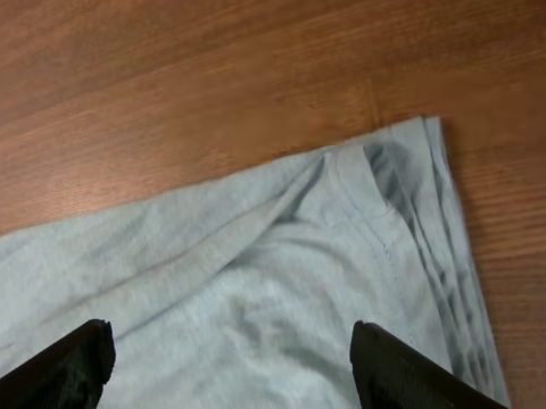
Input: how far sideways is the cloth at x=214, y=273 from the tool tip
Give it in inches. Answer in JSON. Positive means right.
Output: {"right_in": -0.4}
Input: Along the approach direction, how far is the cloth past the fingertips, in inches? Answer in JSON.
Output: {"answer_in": 4.2}
